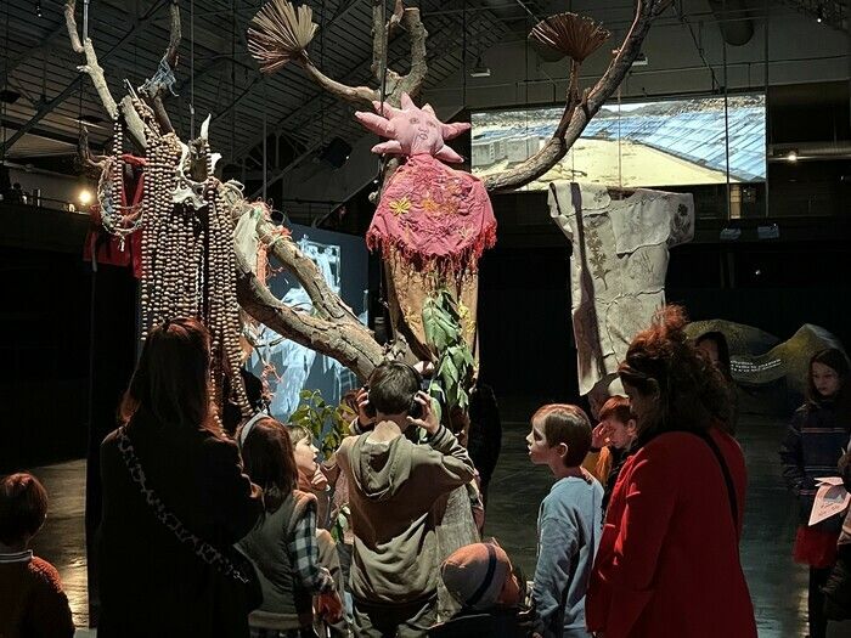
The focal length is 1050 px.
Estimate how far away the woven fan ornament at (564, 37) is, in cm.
430.1
